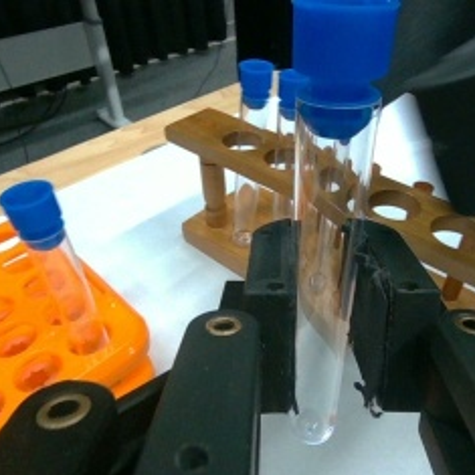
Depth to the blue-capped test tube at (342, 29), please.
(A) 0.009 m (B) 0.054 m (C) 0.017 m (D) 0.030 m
(B) 0.054 m

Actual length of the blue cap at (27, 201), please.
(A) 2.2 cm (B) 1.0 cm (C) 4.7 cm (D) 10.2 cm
(A) 2.2 cm

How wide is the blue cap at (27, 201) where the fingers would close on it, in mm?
15 mm

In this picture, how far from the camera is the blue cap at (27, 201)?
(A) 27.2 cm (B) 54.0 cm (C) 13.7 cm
(C) 13.7 cm

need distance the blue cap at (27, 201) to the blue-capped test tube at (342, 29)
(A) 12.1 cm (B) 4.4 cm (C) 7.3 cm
(A) 12.1 cm

